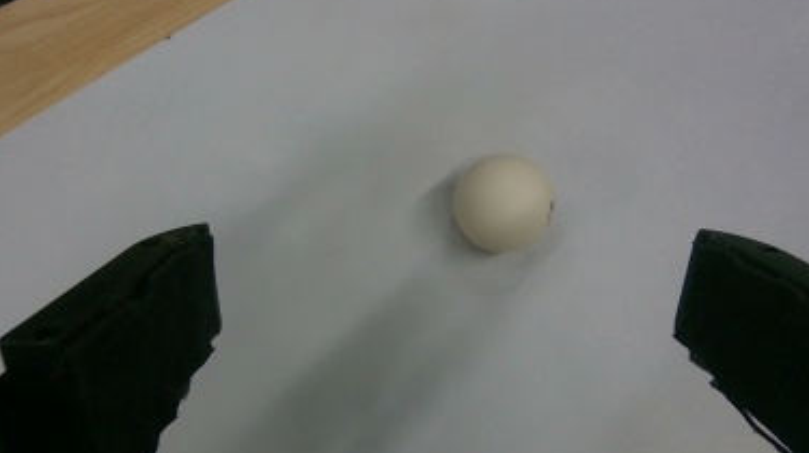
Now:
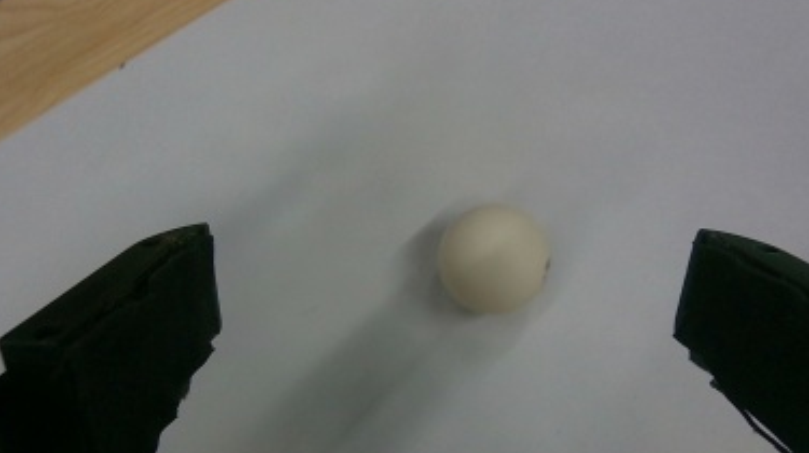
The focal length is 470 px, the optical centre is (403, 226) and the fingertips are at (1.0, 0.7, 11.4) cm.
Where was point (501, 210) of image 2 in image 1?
[512, 158]
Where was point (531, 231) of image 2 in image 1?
[538, 177]
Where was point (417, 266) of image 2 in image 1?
[433, 214]
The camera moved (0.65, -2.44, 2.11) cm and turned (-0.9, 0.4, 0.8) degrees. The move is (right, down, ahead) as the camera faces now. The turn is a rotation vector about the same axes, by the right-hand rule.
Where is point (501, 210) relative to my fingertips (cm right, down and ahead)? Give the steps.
Same point in image 1: (512, 158)
Lens distortion: small
Corrected for the turn = (512, 158) rotated by (0.9, -0.4, -0.8) degrees = (508, 149)
Disparity in y = 149 - 210 = -61 px
Pixels from centre = 149 - 226 = -77 px
Depth = (focal length * move down - pixels from centre * move ahead) / disparity = (470 * (-2.44) - (-77) * 2.11) / (-61) = (-1146.8 - (-162.47)) / (-61) = -984.33 / (-61) = 16.1 cm
Right of the camera = (x - centre x) * depth / focal length = (501 - 403) * 16.1 / 470 = 3.4 cm
Down from the camera = (y - centre y) * depth / focal length = (210 - 226) * 16.1 / 470 = -0.5 cm
From the fingertips = (right, down, depth) - fingertips = (3.4, -0.5, 16.1) - (1.0, 0.7, 11.4) = (2.4, -1.2, 4.7) cm
Would closing now pinch that exact spot? no
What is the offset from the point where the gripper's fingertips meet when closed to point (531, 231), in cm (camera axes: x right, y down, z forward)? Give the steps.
Same point in image 1: (538, 177)
Lens distortion: small
Corrected for the turn = (538, 177) rotated by (0.9, -0.4, -0.8) degrees = (534, 168)
Disparity in y = 168 - 231 = -63 px
Pixels from centre = 168 - 226 = -58 px
Depth = (focal length * move down - pixels from centre * move ahead) / disparity = (470 * (-2.44) - (-58) * 2.11) / (-63) = (-1146.8 - (-122.38)) / (-63) = -1024.42 / (-63) = 16.3 cm
Right of the camera = (x - centre x) * depth / focal length = (531 - 403) * 16.3 / 470 = 4.4 cm
Down from the camera = (y - centre y) * depth / focal length = (231 - 226) * 16.3 / 470 = 0.2 cm
From the fingertips = (right, down, depth) - fingertips = (4.4, 0.2, 16.3) - (1.0, 0.7, 11.4) = (3.4, -0.5, 4.9) cm
Would closing now pinch that exact spot? no
